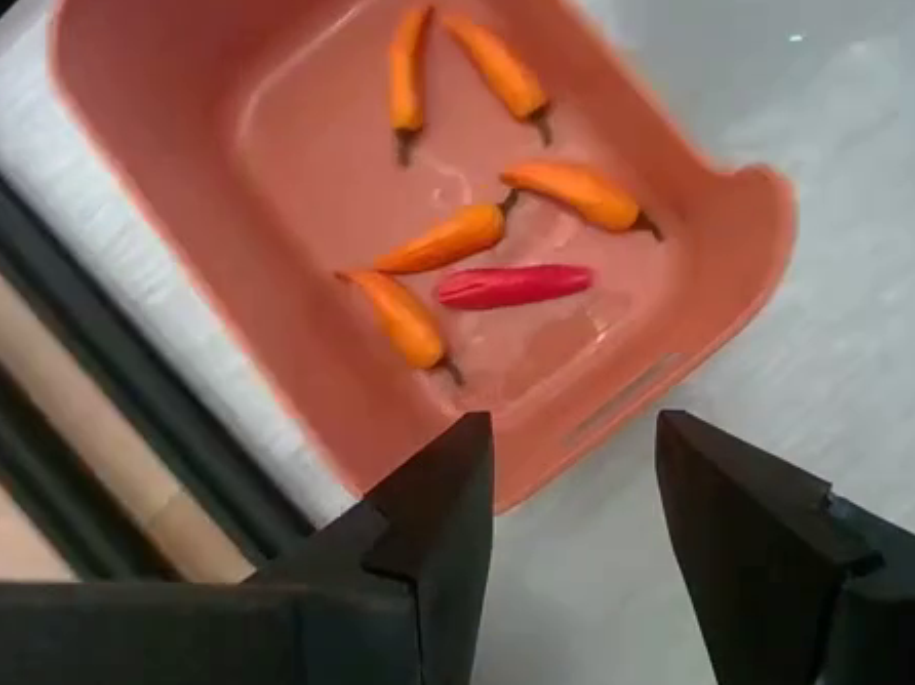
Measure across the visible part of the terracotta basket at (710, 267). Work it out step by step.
Actual span ≈ 14.4 cm
Edges: (210, 300), (587, 23)
Apparent span = sqrt((587 - 210)^2 + (300 - 23)^2) = 468 px
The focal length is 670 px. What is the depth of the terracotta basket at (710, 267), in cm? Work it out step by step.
Depth = focal length * actual span / apparent span = 670 * 14.4 / 468 = 20.6 cm
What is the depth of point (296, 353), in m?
0.205
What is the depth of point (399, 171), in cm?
26.3
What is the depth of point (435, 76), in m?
0.264
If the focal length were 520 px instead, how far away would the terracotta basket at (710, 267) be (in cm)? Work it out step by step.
Depth = focal length * actual span / apparent span = 520 * 14.4 / 468 = 16.0 cm
